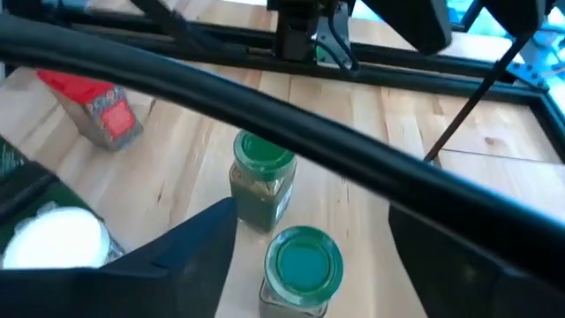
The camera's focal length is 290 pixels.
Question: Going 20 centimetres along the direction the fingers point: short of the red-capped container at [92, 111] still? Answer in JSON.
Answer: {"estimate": false}

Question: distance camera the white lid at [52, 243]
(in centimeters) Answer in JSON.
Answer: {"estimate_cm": 15.2}

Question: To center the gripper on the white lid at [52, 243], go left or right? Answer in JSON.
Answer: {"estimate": "left"}

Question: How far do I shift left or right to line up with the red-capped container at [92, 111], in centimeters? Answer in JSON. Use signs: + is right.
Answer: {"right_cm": -19.3}

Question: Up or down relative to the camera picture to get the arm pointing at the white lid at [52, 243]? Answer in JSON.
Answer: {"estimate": "down"}

